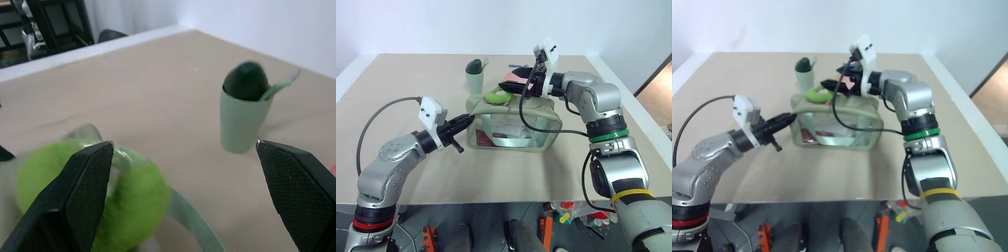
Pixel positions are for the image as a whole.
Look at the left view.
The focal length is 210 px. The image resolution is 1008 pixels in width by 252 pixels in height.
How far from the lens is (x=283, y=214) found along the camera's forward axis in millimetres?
80

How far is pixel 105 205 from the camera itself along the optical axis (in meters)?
0.095

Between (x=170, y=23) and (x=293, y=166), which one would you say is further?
(x=170, y=23)

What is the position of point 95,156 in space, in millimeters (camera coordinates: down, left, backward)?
(12, 26, -78)

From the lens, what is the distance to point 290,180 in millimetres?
75

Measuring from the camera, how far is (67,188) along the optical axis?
0.061m

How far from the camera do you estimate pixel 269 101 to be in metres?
0.258

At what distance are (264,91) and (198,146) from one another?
0.440 feet

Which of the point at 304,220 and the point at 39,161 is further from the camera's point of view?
the point at 39,161

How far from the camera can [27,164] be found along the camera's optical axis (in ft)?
0.333

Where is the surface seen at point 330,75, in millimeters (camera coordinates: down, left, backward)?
(-115, -379, -468)

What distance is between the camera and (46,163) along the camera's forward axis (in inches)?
3.96

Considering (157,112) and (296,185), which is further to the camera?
(157,112)

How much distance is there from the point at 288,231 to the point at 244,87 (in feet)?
0.657

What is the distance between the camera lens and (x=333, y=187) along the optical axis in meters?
0.061

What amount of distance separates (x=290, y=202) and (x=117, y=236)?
0.072 meters

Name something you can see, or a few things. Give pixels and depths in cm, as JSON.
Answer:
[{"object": "keychain", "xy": [126, 199], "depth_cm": 9.7}]
